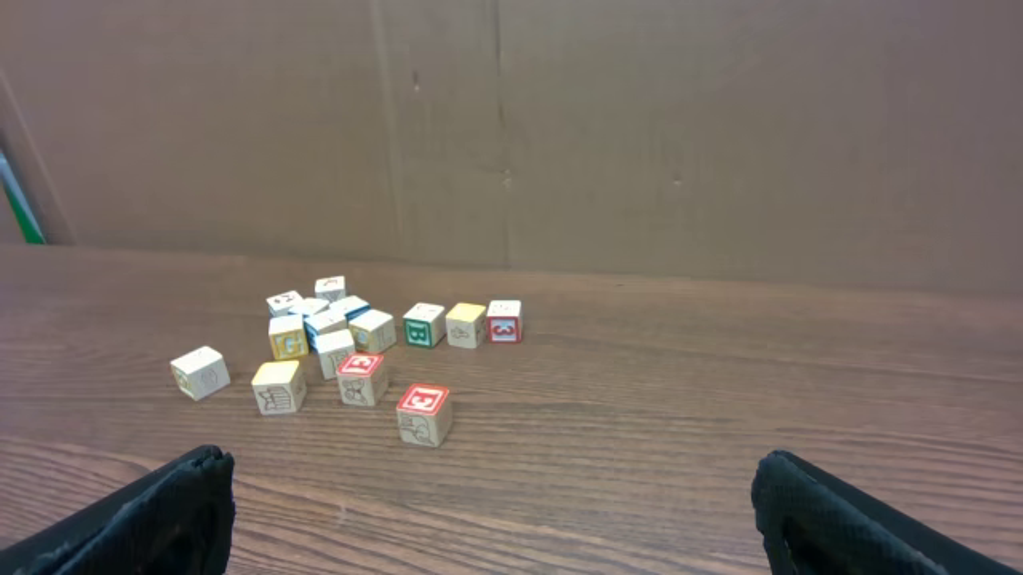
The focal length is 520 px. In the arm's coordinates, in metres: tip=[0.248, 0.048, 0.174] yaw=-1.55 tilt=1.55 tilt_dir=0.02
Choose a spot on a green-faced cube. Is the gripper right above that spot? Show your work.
Green-faced cube: pixel (424, 318)
Spot straight below the gripper: below the picture
Offset right in the picture ≈ -0.086 m
Offset up in the picture ≈ 0.355 m
Picture right, in the arm's axes = (cos(yaw), sin(yaw)) = (cos(-1.55), sin(-1.55)) = (0.021, -1.000)
Picture up, in the arm's axes = (-sin(yaw), cos(yaw)) = (1.000, 0.021)
Move = offset right × picture right + offset up × picture up = -0.086 × (0.021, -1.000) + 0.355 × (1.000, 0.021) = (0.353, 0.093) m
New position = tip + move = (0.248, 0.048) + (0.353, 0.093) = (0.601, 0.141) m
Distance to move = √(0.353² + 0.093²) = 0.365 m
Lined up (within 0.02 m)? 0.365 ≥ 0.02, so no
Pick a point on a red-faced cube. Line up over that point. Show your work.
Red-faced cube: pixel (505, 309)
Spot straight below the gripper: below the picture
Offset right in the picture ≈ -0.009 m
Offset up in the picture ≈ 0.362 m
Picture right, in the arm's axes = (cos(yaw), sin(yaw)) = (cos(-1.55), sin(-1.55)) = (0.021, -1.000)
Picture up, in the arm's axes = (-sin(yaw), cos(yaw)) = (1.000, 0.021)
Move = offset right × picture right + offset up × picture up = -0.009 × (0.021, -1.000) + 0.362 × (1.000, 0.021) = (0.362, 0.017) m
New position = tip + move = (0.248, 0.048) + (0.362, 0.017) = (0.610, 0.065) m
Distance to move = √(0.362² + 0.017²) = 0.362 m
Lined up already (within 0.02 m)? 0.362 ≥ 0.02, so no
